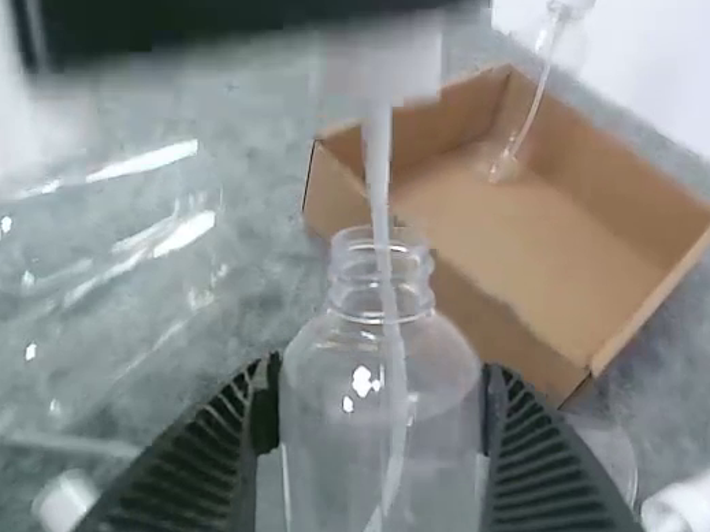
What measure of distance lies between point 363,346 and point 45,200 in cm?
23.7

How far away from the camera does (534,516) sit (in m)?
0.088

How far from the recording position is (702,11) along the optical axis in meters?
0.406

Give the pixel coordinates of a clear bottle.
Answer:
(374,400)

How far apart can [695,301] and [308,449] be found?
11.96 inches

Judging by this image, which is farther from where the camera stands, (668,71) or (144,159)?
(668,71)

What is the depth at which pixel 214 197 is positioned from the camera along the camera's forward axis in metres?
0.324

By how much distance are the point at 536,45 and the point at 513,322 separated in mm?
160

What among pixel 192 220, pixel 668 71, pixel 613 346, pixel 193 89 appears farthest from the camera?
pixel 668 71

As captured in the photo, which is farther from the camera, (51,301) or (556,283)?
(556,283)

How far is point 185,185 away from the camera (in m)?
0.326

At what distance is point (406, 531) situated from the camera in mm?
125

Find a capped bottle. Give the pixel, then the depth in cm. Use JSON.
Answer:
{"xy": [554, 30], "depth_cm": 30.7}

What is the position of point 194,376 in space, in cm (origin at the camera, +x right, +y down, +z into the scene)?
(-6.6, 4.6, 26.0)

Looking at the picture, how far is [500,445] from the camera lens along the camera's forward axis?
0.104 m

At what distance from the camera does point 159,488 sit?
0.093 metres

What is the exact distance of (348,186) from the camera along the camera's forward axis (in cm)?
28.0

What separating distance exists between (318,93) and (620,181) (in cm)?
19.5

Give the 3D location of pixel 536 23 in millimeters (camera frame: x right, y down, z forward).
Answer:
(94, -126, 314)
